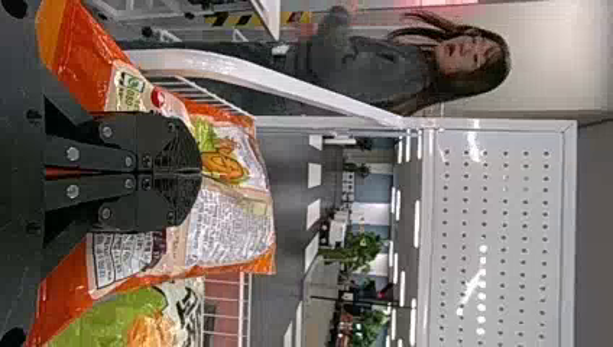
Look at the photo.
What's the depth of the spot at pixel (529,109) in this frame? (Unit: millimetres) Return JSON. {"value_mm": 1871}
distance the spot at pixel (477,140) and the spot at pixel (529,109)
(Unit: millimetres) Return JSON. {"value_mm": 1860}
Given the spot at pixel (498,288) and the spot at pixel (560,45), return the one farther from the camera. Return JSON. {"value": "spot at pixel (560,45)"}
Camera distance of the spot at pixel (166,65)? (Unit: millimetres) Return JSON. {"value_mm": 220}
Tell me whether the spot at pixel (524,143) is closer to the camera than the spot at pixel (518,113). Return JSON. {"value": true}
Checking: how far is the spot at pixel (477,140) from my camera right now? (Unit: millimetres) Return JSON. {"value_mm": 421}
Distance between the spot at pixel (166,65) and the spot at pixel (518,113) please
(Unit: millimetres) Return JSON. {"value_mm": 2271}
